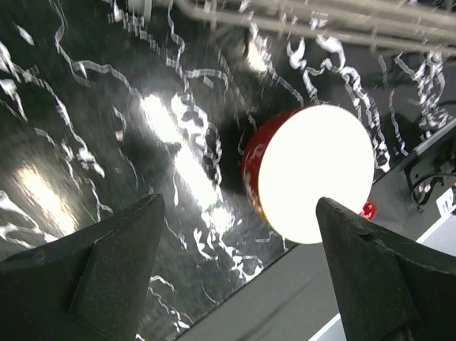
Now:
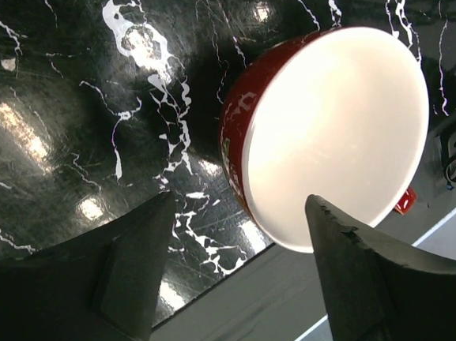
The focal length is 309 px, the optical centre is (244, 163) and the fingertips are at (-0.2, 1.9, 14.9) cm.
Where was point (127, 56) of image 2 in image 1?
[184, 126]
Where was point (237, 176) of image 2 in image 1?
[257, 197]
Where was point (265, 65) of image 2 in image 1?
[268, 128]
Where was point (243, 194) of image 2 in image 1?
[261, 210]
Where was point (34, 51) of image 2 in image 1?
[133, 127]
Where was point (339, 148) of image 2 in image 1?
[321, 179]
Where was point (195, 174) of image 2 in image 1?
[225, 201]
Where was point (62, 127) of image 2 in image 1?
[144, 172]
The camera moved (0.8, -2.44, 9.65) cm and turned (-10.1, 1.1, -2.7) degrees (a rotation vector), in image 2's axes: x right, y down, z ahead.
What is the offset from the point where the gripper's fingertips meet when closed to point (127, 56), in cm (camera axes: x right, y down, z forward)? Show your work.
Match in image 1: (184, 126)
Lens distortion: small
Corrected for the turn = (184, 126) rotated by (10.1, -1.1, 2.7) degrees = (179, 66)
Shift in x = 179 - 127 = 52 px
Pixels from centre = 179 - 244 = -65 px
Depth = (focal length * move right - pixels from centre * move ahead) / shift = (309 * 0.8 - (-65) * 9.65) / 52 = (247.2 - (-627.25)) / 52 = 874.45 / 52 = 16.8 cm
Right of the camera = (x - centre x) * depth / focal length = (127 - 244) * 16.8 / 309 = -6.4 cm
Down from the camera = (y - centre y) * depth / focal length = (56 - 163) * 16.8 / 309 = -5.8 cm
Offset = (right, down, depth) - fingertips = (-6.4, -5.8, 16.8) - (-0.2, 1.9, 14.9) = (-6.2, -7.7, 1.9) cm
Between the fingers? no
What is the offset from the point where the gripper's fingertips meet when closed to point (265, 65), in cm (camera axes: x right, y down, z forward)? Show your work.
Match in image 1: (268, 128)
Lens distortion: small
Corrected for the turn = (268, 128) rotated by (10.1, -1.1, 2.7) degrees = (266, 72)
Shift in y = 72 - 65 = 7 px, too small to triangulate
Depth ~ 13.6 cm
Right of the camera = (x - centre x) * depth / focal length = (265 - 244) * 13.6 / 309 = 0.9 cm
Down from the camera = (y - centre y) * depth / focal length = (65 - 163) * 13.6 / 309 = -4.3 cm
Offset = (right, down, depth) - fingertips = (0.9, -4.3, 13.6) - (-0.2, 1.9, 14.9) = (1.1, -6.2, -1.3) cm
Between the fingers? no
